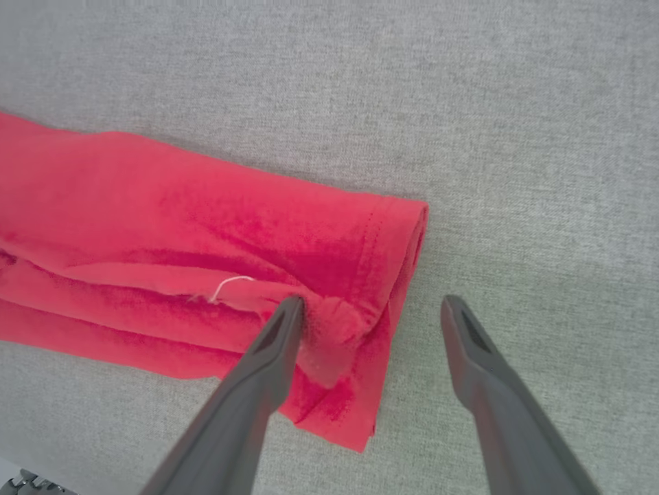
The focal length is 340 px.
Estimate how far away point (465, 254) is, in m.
0.15
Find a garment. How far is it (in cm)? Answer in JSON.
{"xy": [165, 220], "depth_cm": 14.7}
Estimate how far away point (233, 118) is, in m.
0.17
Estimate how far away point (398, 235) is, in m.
0.12
